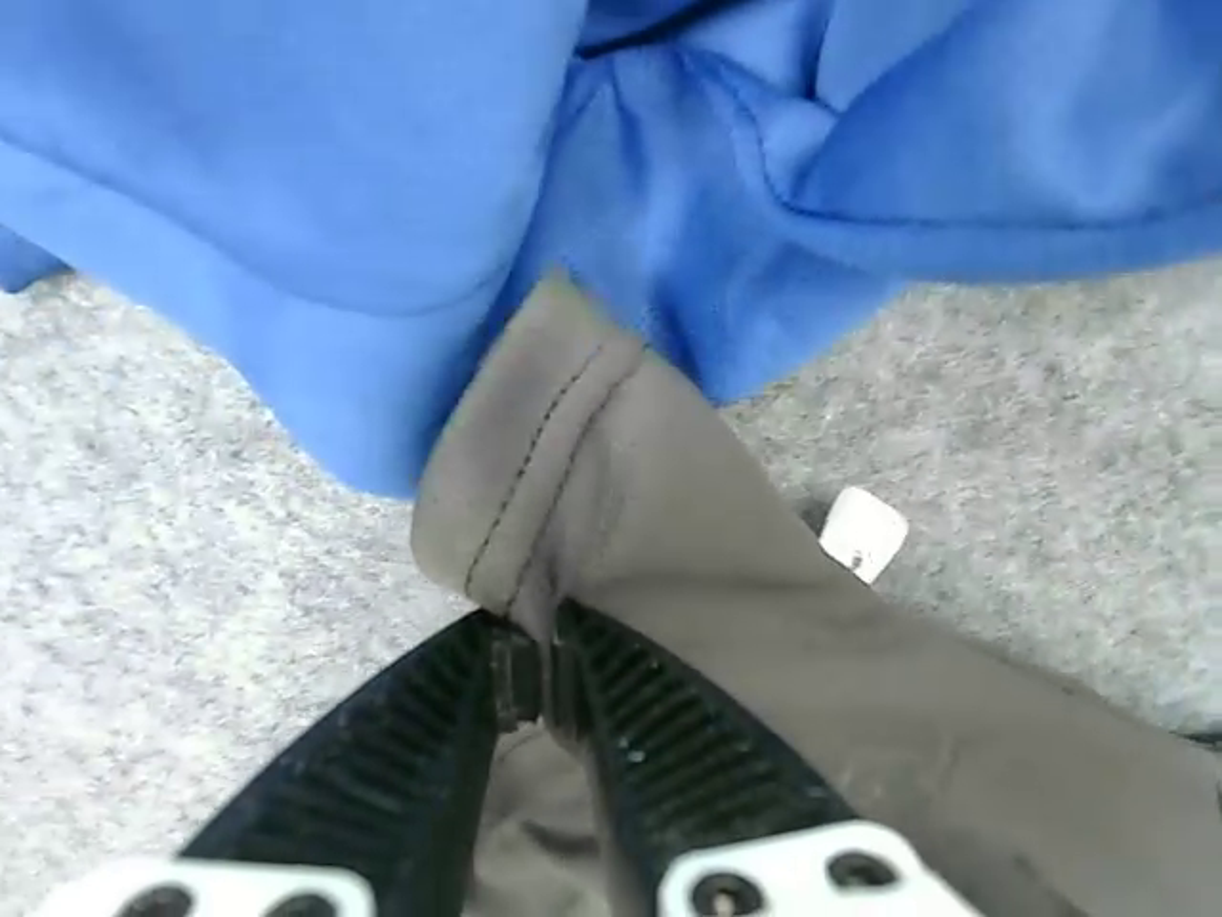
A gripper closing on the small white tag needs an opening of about 16 mm.
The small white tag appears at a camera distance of 170 mm.
